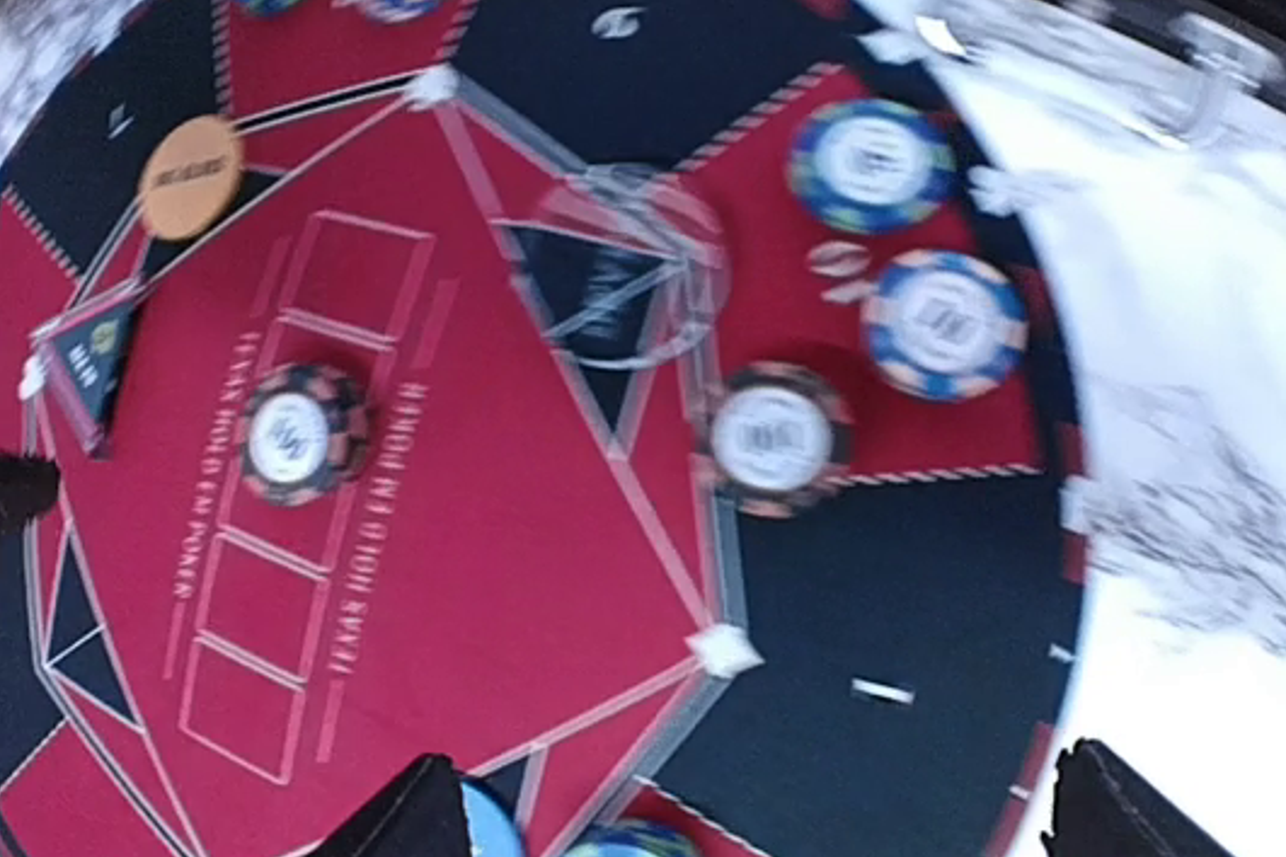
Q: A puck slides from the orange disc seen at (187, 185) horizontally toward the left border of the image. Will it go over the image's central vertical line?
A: No.
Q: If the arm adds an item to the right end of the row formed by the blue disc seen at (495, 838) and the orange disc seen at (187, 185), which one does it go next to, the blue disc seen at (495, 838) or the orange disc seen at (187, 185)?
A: The blue disc.
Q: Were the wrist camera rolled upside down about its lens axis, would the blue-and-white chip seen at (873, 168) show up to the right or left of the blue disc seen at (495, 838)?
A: Left.
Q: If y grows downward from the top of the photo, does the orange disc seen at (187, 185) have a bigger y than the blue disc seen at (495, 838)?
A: No.
